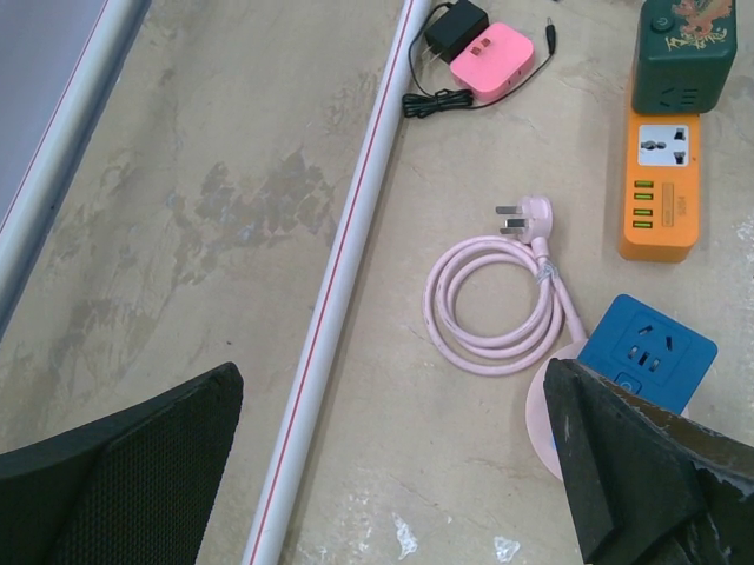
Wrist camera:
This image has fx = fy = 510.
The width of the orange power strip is 4.9 centimeters.
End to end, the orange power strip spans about 10.8 centimeters.
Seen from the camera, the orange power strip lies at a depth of 35.0 centimeters.
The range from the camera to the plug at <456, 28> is 44.8 centimeters.
